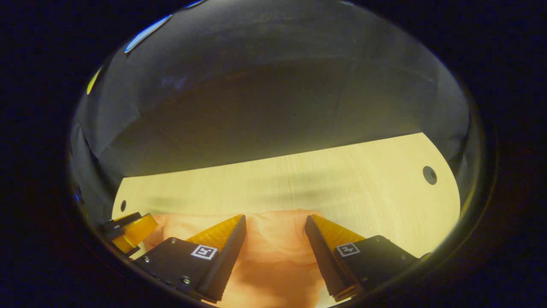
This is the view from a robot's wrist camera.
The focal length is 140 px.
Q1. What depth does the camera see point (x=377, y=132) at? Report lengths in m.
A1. About 0.223 meters.

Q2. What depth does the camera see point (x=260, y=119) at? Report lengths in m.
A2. About 0.185 meters.

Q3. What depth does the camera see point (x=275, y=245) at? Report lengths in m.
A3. About 0.154 meters.

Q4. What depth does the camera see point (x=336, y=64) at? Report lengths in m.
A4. About 0.116 meters.

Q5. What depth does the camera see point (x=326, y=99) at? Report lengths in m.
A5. About 0.160 meters.

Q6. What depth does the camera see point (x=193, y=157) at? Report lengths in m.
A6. About 0.237 meters.

